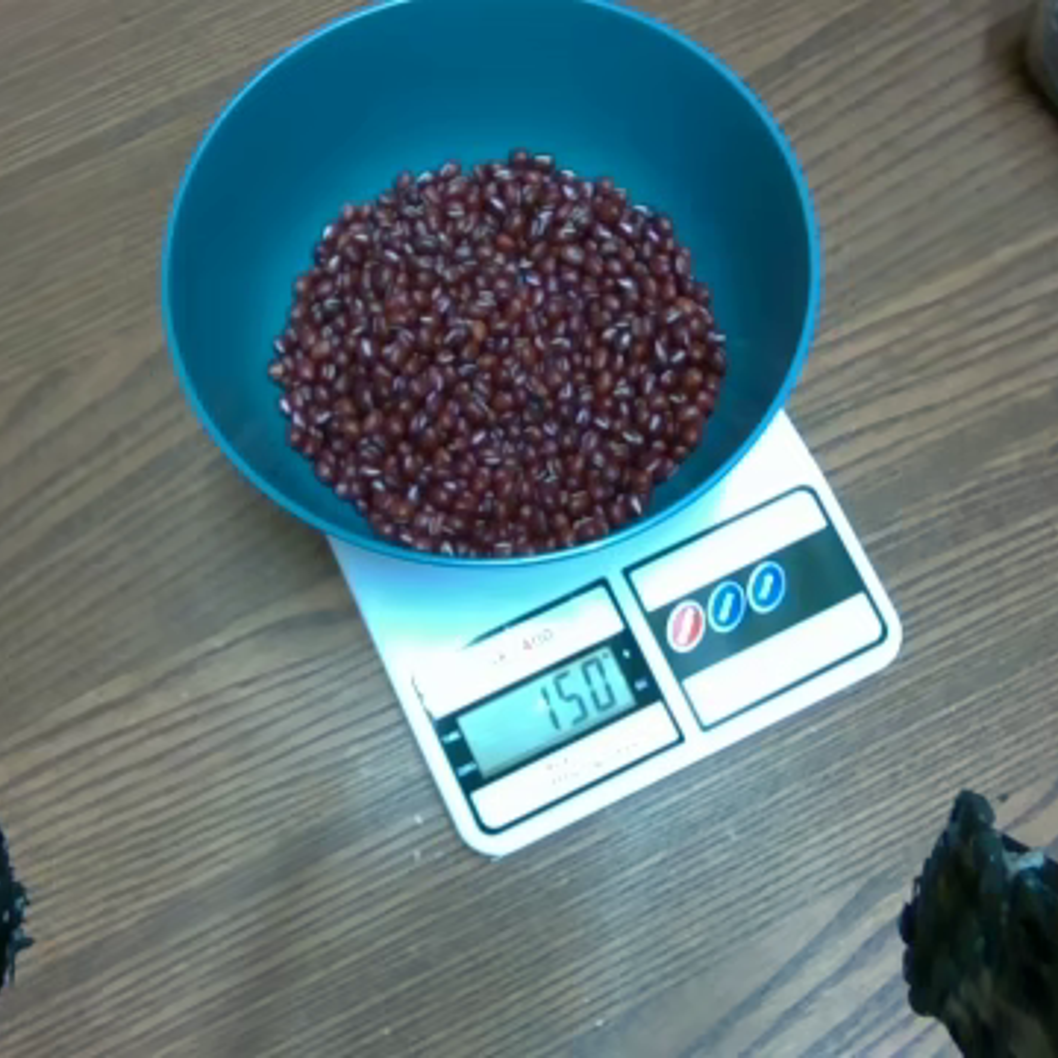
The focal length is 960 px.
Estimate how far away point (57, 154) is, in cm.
37.9
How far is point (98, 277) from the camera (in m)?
0.361
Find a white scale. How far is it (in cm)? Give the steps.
Pixel: (592, 665)
Opposite edges: (400, 707), (836, 501)
Span in pixels = √((836 - 400)² + (707 - 501)²) = 482 px
True span ≈ 15.3 cm
Depth = focal length × true span / span in pixels = 960 × 15.3 / 482 = 30.5 cm
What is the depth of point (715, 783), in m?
0.302
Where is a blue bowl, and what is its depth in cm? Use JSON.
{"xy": [424, 83], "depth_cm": 28.7}
